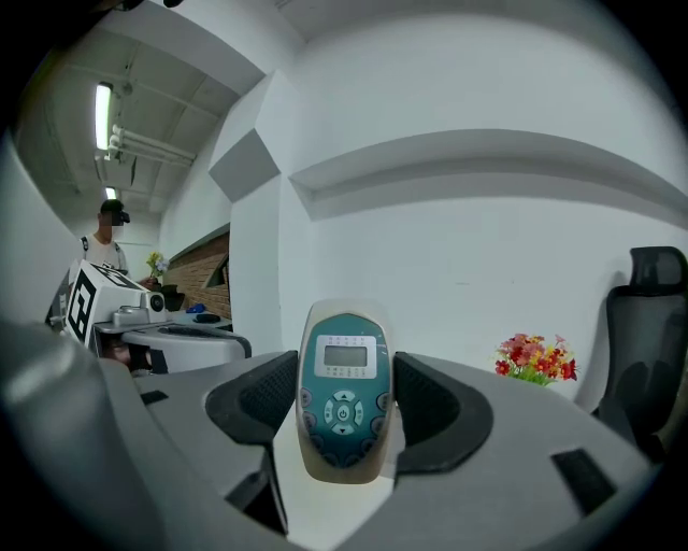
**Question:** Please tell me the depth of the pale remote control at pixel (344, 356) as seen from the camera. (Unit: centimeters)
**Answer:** roughly 8.5 cm

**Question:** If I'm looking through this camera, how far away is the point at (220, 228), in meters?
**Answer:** roughly 0.925 m

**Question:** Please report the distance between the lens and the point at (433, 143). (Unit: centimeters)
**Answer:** roughly 39.5 cm

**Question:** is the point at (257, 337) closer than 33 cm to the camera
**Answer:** no

